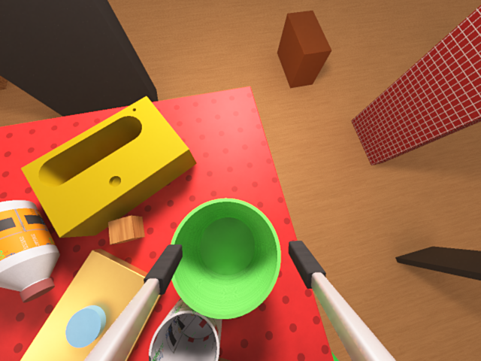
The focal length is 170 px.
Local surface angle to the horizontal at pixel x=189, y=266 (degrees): 81 degrees
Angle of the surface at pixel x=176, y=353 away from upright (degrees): 0 degrees
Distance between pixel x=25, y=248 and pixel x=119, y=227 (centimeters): 11.3cm
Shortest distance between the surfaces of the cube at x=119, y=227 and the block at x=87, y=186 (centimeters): 0.8cm
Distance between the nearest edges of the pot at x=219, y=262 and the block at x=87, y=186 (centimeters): 9.1cm
